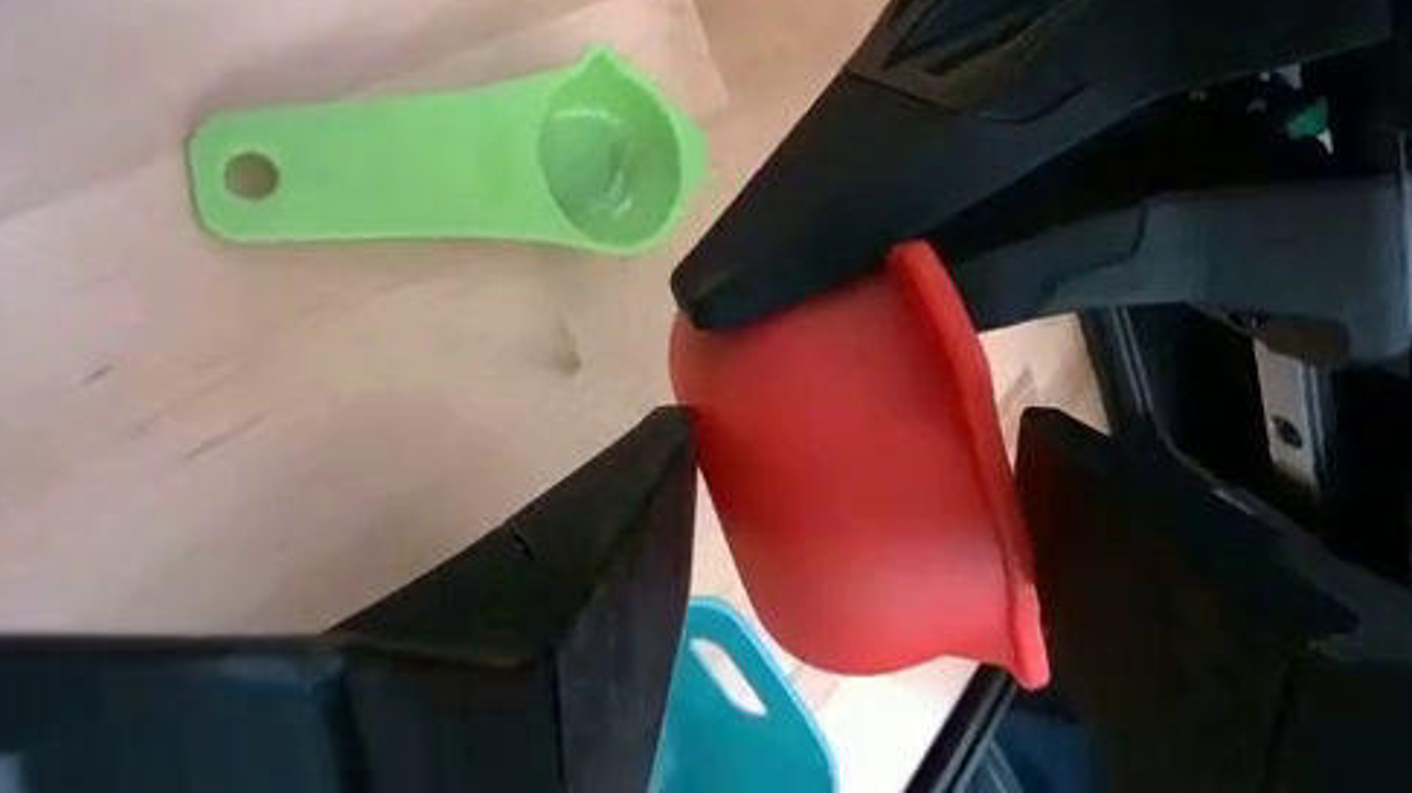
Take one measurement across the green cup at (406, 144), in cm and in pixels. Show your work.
True size ≈ 13.5 cm
Edges: (190, 138), (707, 153)
Size in pixels = sqrt((707 - 190)^2 + (153 - 138)^2) = 517 px
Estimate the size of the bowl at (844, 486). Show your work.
True size ≈ 4.5 cm
Edges: (807, 302), (926, 660)
Size in pixels = sqrt((926 - 807)^2 + (660 - 302)^2) = 377 px
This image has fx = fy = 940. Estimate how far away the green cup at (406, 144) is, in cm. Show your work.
Distance from the camera = focal length * true size / size in pixels = 940 * 13.5 / 517 = 24.5 cm
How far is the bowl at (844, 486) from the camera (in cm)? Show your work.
Distance from the camera = focal length * true size / size in pixels = 940 * 4.5 / 377 = 11.2 cm
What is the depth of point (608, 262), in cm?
28.6
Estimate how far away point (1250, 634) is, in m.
0.06
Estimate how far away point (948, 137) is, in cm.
10.5
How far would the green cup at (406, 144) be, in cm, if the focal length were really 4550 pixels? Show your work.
Distance from the camera = focal length * true size / size in pixels = 4550 * 13.5 / 517 = 118.8 cm
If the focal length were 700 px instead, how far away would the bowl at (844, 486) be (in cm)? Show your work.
Distance from the camera = focal length * true size / size in pixels = 700 * 4.5 / 377 = 8.4 cm
